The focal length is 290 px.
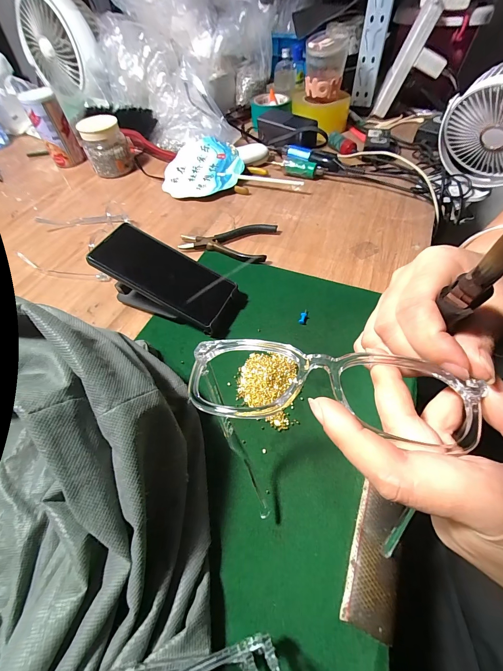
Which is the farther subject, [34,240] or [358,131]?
[358,131]

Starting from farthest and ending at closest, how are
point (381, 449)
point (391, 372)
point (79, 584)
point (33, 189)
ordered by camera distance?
point (33, 189) > point (79, 584) > point (391, 372) > point (381, 449)

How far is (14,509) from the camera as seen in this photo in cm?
23.6

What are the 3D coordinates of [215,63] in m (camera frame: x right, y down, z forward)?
(-0.080, -0.615, 0.646)

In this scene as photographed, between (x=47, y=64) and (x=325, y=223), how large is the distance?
2.779 feet

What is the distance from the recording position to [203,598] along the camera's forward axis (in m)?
0.195

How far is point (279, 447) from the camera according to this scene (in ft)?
0.871

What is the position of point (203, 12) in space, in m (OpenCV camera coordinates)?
(-0.107, -0.713, 0.631)

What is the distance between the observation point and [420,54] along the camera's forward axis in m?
0.563

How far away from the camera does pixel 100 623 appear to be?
0.554 feet

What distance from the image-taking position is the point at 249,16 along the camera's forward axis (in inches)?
25.05

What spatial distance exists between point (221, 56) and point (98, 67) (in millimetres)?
280

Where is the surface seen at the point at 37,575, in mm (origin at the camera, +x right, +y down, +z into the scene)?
(-161, 181, 216)

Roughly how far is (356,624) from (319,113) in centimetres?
79.8

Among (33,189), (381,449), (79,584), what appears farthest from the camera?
(33,189)

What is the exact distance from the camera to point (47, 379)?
0.203 m

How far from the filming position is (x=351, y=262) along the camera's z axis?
1.317 feet

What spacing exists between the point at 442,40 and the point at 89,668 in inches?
41.07

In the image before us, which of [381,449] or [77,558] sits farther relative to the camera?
[77,558]

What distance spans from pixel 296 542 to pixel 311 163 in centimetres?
56.3

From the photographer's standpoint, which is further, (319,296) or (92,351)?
(319,296)

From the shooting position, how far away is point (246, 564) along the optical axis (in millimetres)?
218

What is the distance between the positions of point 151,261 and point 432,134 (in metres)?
0.606
